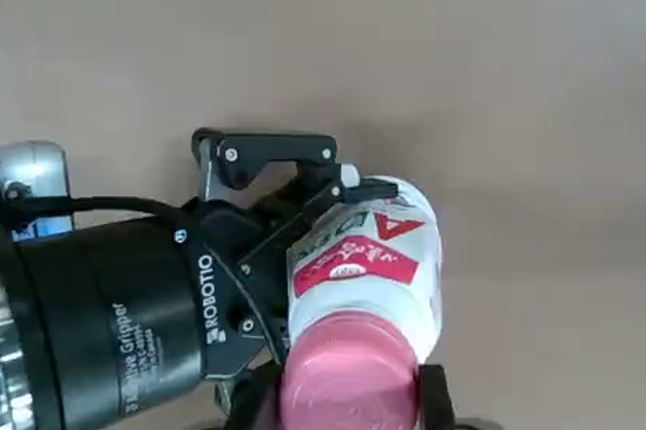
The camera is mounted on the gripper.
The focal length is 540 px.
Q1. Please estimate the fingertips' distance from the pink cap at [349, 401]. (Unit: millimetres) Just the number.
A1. 14

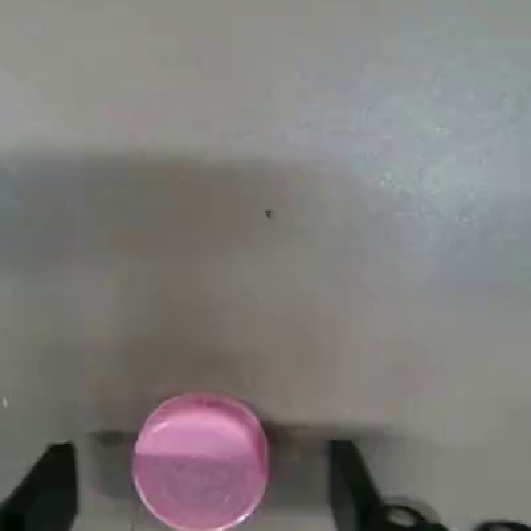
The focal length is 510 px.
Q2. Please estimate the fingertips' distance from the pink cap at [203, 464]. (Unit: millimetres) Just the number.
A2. 12

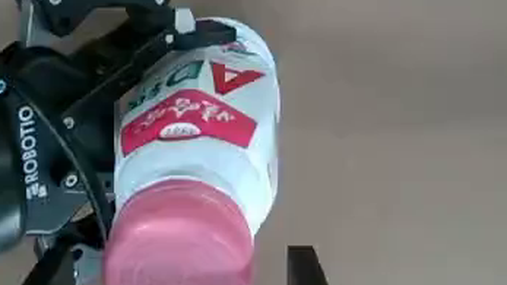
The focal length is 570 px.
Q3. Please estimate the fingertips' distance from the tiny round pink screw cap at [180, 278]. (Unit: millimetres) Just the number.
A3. 11

